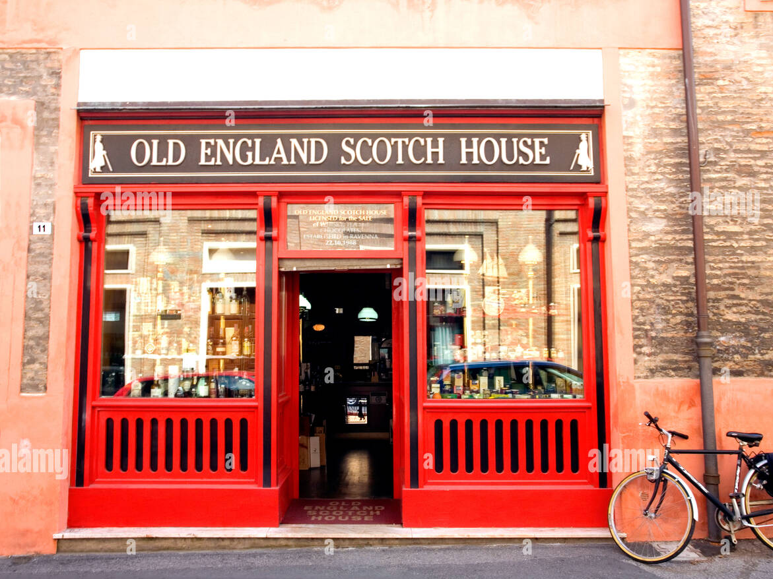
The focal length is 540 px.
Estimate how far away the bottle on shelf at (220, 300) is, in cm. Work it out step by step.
Edges: (219, 288), (219, 314)
True size ≈ 28.7 cm
Size in pixels = 314 − 288 = 26 px
Distance from the camera = focal length × true size / size in pixels = 540 × 28.7 / 26 = 596.1 cm
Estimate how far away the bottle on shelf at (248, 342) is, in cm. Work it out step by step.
Edges: (248, 325), (247, 356)
True size ≈ 35.2 cm
Size in pixels = √((248 − 247)² + (356 − 325)²) = 31 px
Distance from the camera = focal length × true size / size in pixels = 540 × 35.2 / 31 = 613.2 cm
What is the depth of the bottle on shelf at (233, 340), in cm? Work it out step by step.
Edges: (235, 324), (236, 357)
True size ≈ 36.5 cm
Size in pixels = √((236 − 235)² + (357 − 324)²) = 33 px
Distance from the camera = focal length × true size / size in pixels = 540 × 36.5 / 33 = 597.3 cm
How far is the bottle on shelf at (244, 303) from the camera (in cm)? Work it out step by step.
Edges: (244, 287), (244, 315)
True size ≈ 30.9 cm
Size in pixels = 315 − 287 = 28 px
Distance from the camera = focal length × true size / size in pixels = 540 × 30.9 / 28 = 595.9 cm
